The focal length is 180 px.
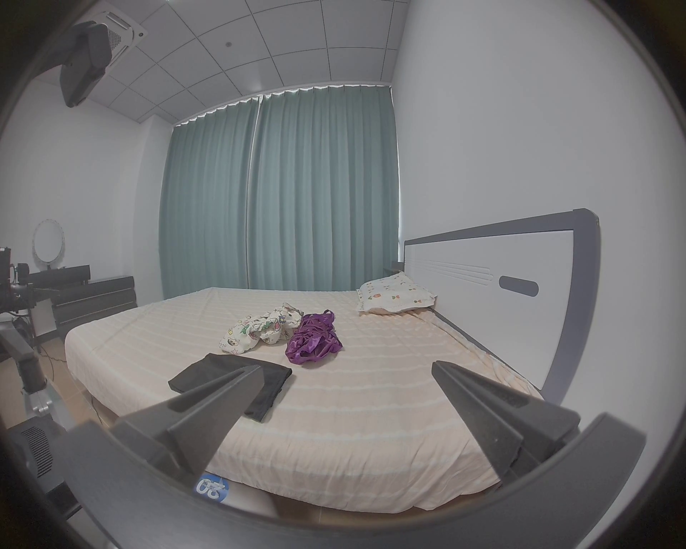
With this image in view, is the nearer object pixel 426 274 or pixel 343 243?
pixel 426 274

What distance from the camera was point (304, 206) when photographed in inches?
75.57

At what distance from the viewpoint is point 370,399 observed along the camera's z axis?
0.397 metres

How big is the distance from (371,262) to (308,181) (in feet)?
3.688

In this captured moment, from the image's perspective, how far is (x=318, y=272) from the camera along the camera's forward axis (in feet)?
6.596

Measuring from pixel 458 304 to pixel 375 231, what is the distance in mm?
1352

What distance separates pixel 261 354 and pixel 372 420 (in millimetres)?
440

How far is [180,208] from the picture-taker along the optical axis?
194.5 cm

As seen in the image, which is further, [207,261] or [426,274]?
[207,261]

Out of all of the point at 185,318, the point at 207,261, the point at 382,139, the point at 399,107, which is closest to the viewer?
the point at 185,318

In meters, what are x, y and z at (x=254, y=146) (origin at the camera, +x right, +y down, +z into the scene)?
(-1.058, -1.545, 1.811)

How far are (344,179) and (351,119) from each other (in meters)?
0.781

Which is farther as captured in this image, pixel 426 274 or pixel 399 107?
pixel 399 107

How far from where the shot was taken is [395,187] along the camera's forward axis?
6.044 ft

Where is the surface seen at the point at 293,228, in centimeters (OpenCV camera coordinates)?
(-53.9, -50.5, 195.7)

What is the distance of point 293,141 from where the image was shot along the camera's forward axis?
181.7 cm

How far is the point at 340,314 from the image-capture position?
1.027 metres

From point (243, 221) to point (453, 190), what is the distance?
2.077 m

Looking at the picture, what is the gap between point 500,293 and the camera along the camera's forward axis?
47.7cm

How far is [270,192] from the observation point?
1.906 m

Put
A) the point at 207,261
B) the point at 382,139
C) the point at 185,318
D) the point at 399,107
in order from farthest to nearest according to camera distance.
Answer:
the point at 207,261, the point at 382,139, the point at 399,107, the point at 185,318

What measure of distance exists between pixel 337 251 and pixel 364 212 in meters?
0.506

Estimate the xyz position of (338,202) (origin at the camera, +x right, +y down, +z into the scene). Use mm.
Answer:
(-46, -770, 1899)
